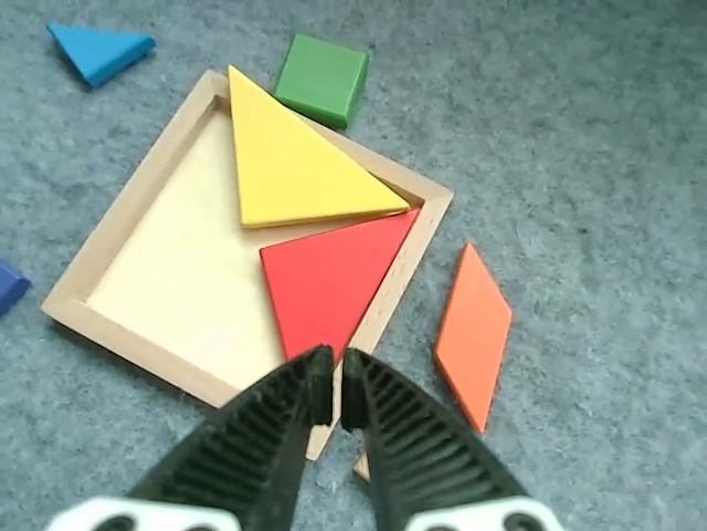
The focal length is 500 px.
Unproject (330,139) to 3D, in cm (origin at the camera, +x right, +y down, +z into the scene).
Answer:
(-1.5, -5.4, 21.1)

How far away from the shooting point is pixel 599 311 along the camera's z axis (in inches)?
8.14

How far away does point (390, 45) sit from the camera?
0.770ft

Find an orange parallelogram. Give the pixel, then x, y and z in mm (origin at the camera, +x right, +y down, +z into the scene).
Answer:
(474, 333), at (42, 26, 193)

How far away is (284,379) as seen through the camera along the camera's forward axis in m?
0.109

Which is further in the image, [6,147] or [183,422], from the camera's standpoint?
[6,147]

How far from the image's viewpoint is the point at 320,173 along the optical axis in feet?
0.668

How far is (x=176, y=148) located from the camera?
20.8 cm

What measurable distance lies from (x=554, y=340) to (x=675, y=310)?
54 millimetres

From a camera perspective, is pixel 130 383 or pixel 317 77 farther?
pixel 317 77

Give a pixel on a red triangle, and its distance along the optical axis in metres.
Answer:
[326,278], 0.195 metres

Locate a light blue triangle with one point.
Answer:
(103, 52)

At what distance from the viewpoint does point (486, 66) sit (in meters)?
0.234

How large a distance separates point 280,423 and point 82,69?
0.643ft

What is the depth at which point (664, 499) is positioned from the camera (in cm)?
18.8

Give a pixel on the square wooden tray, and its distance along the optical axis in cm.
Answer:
[123, 211], 20.0 cm

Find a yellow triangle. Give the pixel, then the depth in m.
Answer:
[289,160], 0.204 m

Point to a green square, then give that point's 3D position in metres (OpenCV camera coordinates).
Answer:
(323, 77), at (-0.019, -0.082, 0.218)

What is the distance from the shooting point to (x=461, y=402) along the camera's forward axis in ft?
0.618

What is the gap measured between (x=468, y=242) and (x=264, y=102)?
0.102 meters

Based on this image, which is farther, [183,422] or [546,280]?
[546,280]

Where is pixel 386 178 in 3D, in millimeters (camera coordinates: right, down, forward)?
(8, -37, 208)

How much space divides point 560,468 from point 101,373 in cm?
18.0
